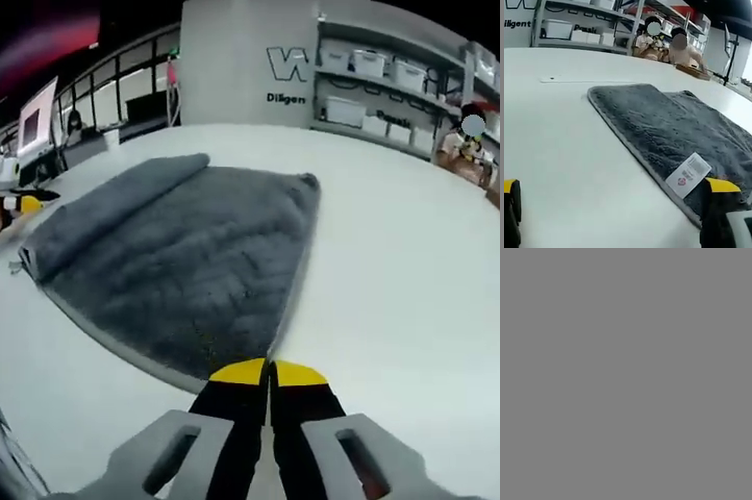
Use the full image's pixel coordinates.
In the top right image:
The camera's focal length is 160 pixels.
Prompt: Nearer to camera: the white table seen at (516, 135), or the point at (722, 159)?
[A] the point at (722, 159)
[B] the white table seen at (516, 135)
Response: [B]

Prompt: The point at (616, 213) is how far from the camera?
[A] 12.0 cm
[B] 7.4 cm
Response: [A]

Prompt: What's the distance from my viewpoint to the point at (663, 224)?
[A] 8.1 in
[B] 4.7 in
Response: [B]

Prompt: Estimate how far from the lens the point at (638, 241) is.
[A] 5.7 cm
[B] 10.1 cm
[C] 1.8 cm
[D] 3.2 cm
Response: [B]

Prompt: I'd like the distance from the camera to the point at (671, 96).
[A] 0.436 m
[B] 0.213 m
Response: [A]

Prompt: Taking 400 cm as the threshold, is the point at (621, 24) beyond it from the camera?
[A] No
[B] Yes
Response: [A]

